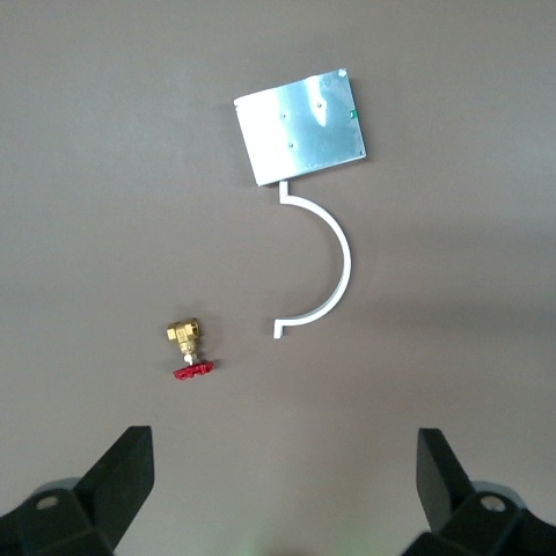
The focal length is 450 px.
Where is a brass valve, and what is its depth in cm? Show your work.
Position in the image: (187, 348)
Endpoints: (179, 321), (195, 374)
Apparent span = √((195 − 179)² + (374 − 321)²) = 55 px
Physical span ≈ 7.2 cm
Depth = focal length × physical span / apparent span = 450 × 7.2 / 55 = 58.9 cm
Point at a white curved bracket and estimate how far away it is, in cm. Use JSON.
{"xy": [346, 260], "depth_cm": 55.5}
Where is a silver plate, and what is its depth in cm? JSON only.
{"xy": [301, 125], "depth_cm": 50.8}
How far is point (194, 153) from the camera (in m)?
0.56
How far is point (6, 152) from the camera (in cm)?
56.0
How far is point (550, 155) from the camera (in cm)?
54.3
